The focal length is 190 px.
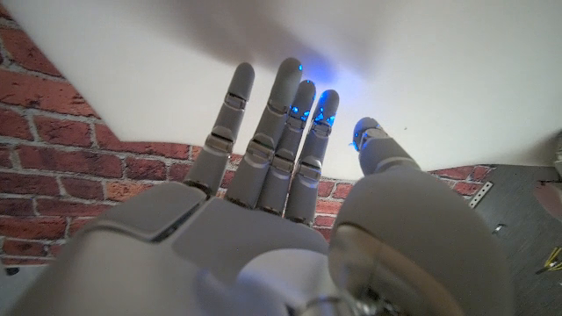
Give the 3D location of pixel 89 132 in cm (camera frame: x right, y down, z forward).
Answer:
(-42.8, -6.7, 42.8)

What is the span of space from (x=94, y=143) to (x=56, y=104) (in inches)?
3.48

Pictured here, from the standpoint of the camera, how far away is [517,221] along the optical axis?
150.2cm

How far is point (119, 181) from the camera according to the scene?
49.4cm

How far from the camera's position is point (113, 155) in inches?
18.19

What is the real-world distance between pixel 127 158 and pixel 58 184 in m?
0.173

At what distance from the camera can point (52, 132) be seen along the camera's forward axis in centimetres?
41.2

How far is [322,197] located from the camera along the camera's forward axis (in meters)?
0.653

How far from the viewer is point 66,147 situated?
43.3cm

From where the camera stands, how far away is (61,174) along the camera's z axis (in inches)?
18.02

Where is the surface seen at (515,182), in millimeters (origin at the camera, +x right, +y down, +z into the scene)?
(1831, 126, 1555)

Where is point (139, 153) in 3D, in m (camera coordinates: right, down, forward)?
(-0.351, -0.026, 0.471)

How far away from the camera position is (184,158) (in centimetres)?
49.9

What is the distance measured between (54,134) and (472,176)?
128.6cm

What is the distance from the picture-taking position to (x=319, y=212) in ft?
2.265
